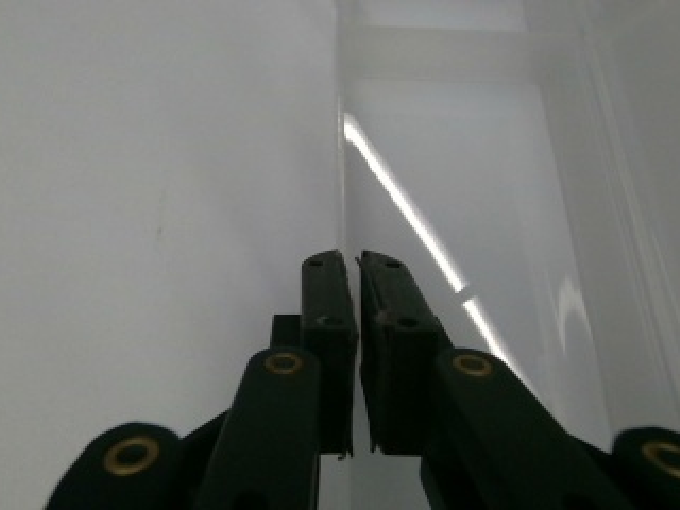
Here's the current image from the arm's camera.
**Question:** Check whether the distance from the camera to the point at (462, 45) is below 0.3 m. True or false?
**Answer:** True.

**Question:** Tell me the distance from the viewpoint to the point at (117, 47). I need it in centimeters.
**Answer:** About 15.1 cm from the camera.

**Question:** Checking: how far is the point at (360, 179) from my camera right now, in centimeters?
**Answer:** 14.1 cm or so.

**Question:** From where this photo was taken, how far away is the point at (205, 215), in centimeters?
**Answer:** Depth: 13.2 cm.

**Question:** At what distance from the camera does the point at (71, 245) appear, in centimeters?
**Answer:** The point at (71, 245) sits about 12.5 cm away.

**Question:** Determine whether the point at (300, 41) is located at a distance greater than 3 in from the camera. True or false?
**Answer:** True.

